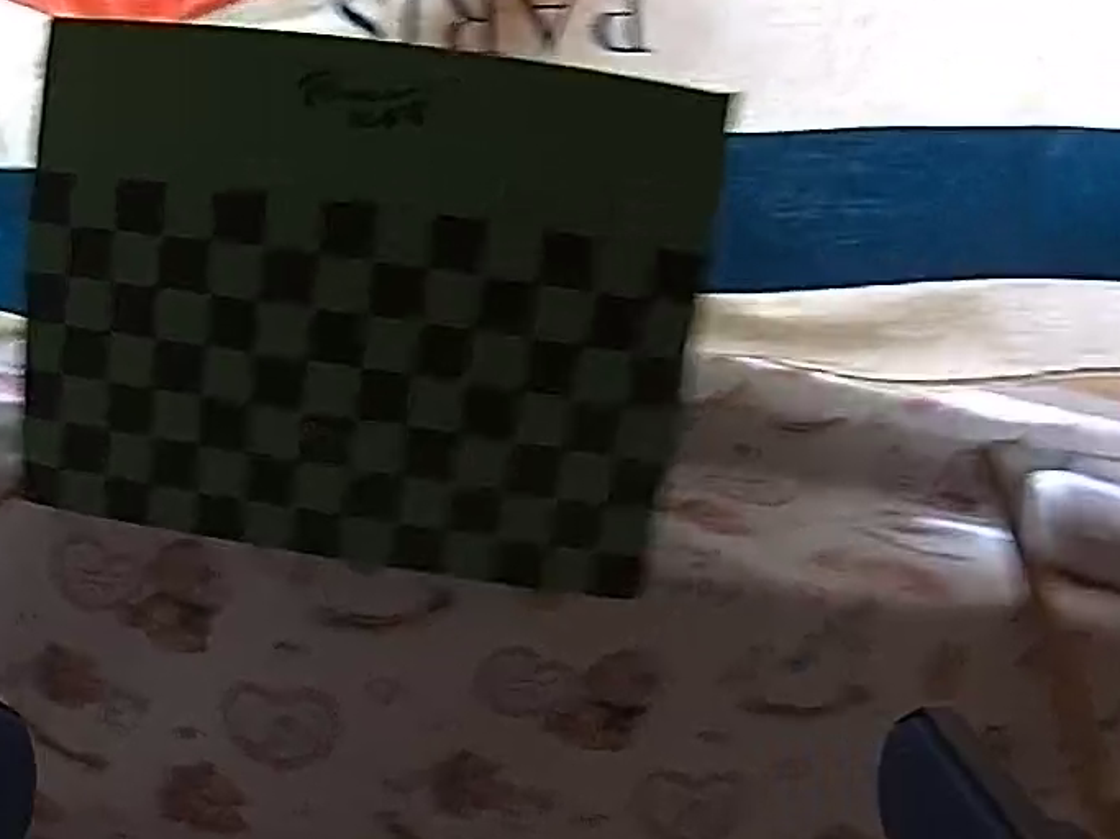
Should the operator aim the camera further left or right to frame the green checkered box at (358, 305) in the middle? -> left
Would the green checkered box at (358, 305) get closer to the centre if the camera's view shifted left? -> yes
